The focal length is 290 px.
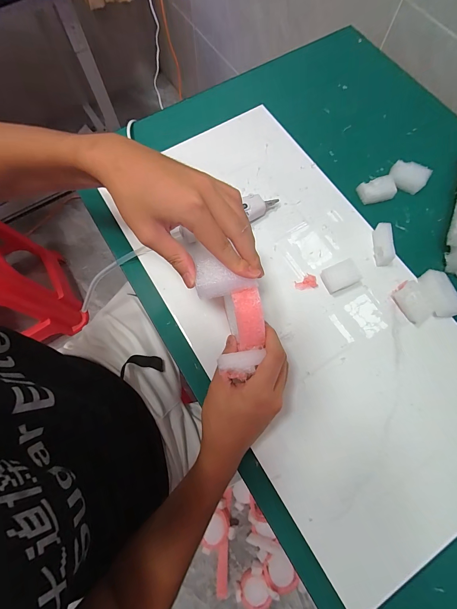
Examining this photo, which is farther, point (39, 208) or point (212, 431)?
point (39, 208)

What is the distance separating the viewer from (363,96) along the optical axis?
1.617ft

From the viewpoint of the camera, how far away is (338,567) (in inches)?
11.34

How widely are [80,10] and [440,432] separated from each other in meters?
1.707

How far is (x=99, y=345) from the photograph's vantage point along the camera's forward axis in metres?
0.520

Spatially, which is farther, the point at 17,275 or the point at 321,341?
the point at 17,275

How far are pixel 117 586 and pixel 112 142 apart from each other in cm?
42.6

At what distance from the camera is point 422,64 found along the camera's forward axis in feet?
1.719

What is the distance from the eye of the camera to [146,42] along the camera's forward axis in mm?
1278

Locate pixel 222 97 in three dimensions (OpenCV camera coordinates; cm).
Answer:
(-1.0, -35.3, 49.2)

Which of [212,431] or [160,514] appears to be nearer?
[212,431]

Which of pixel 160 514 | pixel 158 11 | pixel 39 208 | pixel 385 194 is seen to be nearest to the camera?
pixel 160 514

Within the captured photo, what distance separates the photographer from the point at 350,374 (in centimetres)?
34.4

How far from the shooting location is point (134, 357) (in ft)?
1.590

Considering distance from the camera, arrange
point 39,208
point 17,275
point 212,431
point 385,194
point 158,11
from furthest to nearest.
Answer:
point 39,208, point 158,11, point 17,275, point 385,194, point 212,431

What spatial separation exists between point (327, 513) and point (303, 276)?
26.7 centimetres

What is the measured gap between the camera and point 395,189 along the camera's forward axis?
41.4 cm

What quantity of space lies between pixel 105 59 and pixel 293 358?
1688mm

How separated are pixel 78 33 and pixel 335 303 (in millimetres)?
930

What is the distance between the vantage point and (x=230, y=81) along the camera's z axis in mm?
500

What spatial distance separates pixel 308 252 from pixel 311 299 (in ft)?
0.220

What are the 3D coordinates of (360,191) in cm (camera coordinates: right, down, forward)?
(19.5, -16.6, 42.5)

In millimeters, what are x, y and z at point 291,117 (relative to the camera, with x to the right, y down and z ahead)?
(105, -311, 479)
